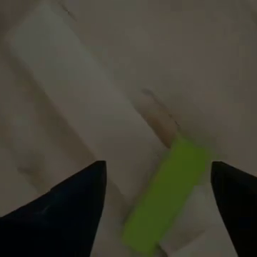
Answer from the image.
jaw tip to the yellow-green bar at [166, 193] distance - 40 mm
